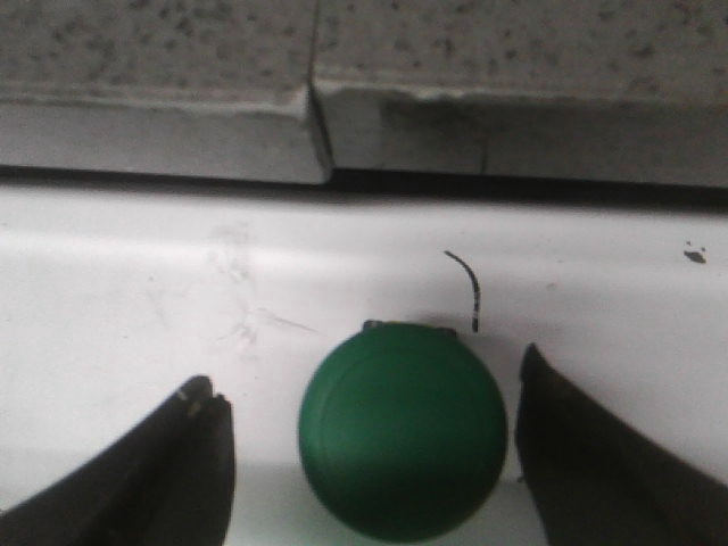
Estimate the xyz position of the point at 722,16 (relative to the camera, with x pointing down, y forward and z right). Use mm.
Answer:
(-41, 96, 62)

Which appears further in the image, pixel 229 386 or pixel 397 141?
pixel 229 386

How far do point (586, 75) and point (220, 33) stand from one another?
0.06m

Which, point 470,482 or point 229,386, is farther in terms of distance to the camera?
point 229,386

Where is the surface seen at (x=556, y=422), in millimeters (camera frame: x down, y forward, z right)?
(28, 96, 34)

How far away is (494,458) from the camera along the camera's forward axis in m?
0.10

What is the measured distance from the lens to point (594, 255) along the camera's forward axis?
18.5 cm

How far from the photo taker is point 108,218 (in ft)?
0.64

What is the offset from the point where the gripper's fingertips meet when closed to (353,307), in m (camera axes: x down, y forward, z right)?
(-0.016, 0.069, -0.005)

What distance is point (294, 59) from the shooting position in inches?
3.84

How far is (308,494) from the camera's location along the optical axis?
17.2 cm

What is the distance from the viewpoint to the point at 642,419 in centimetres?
17.5

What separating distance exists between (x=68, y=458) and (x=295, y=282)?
3.56 inches

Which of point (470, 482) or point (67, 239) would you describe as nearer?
point (470, 482)

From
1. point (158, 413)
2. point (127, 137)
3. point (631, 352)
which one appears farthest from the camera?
point (631, 352)

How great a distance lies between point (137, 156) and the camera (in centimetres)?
12.6

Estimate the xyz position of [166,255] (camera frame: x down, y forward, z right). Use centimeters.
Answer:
(-0.2, 19.1, -6.6)

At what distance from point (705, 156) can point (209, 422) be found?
0.11m

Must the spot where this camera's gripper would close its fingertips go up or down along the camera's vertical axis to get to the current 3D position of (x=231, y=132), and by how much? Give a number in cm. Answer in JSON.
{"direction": "up", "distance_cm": 5.7}

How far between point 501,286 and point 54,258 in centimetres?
15.1

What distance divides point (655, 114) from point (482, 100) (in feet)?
0.10

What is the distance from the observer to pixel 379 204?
19.1 centimetres

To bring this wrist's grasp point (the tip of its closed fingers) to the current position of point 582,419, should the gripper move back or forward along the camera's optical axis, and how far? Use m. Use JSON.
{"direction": "back", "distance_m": 0.027}

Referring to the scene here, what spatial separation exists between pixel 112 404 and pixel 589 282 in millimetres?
160

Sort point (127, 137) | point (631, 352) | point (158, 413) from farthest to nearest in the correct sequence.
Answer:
point (631, 352), point (127, 137), point (158, 413)

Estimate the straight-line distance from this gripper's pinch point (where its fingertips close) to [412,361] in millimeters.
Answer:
18

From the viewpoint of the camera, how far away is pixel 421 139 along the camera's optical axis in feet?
0.38
